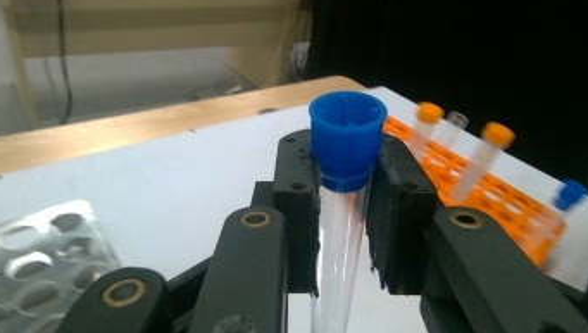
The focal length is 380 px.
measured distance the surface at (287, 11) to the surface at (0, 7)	3.8 ft.
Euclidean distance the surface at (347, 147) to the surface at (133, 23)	5.4 ft.
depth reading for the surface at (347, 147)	0.3 ft.
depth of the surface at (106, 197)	1.2 ft.
